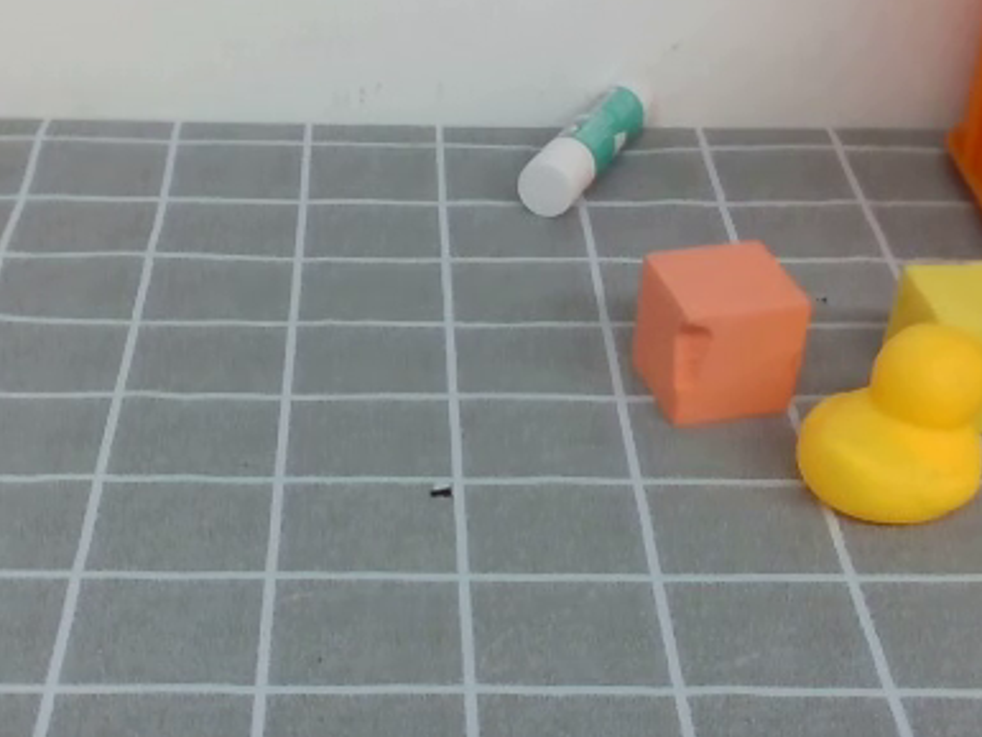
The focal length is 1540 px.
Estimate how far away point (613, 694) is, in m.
0.377
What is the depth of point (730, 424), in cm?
46.4
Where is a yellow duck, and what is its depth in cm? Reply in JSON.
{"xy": [888, 452], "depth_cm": 41.6}
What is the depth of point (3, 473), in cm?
44.5
